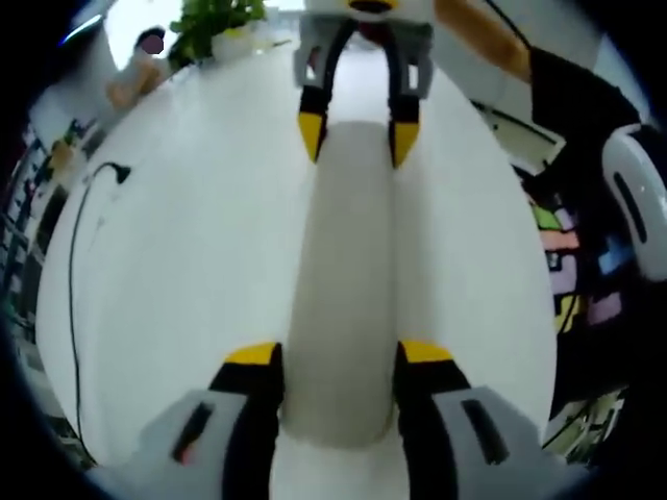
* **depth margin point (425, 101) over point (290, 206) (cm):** 8.8
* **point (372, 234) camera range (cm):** 11.6
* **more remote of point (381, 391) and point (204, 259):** point (204, 259)
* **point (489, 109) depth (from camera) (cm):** 154.4
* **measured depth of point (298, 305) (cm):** 10.6
